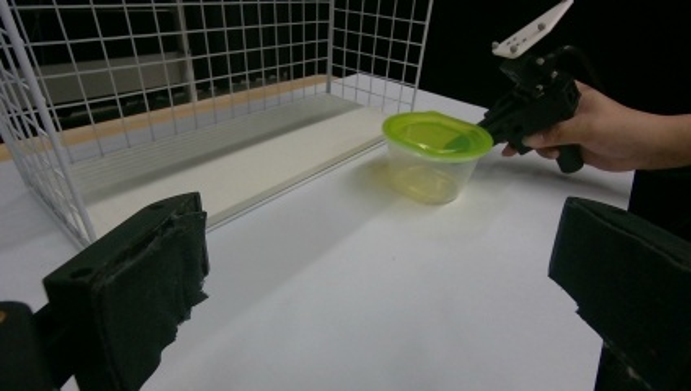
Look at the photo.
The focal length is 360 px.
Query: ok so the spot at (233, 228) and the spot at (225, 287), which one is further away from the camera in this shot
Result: The spot at (233, 228).
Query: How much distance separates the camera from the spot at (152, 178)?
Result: 31.9 cm.
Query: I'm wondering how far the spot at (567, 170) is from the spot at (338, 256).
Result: 29.0 cm.
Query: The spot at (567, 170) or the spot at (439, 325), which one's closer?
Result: The spot at (439, 325).
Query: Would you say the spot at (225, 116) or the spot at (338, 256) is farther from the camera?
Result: The spot at (225, 116).
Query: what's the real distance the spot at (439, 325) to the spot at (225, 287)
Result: 14.5 cm.
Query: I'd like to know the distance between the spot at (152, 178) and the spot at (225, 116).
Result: 17.3 cm.
